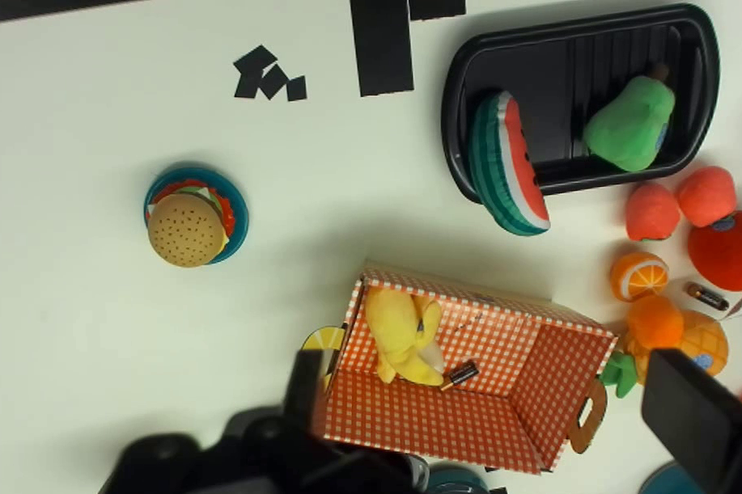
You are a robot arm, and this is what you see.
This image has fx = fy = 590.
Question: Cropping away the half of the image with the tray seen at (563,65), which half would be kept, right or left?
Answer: left

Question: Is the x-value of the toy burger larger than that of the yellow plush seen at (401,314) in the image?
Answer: no

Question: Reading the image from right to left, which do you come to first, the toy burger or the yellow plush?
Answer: the yellow plush

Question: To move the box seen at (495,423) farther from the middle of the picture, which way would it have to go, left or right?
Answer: right

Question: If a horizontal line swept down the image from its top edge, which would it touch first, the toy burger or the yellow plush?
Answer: the toy burger

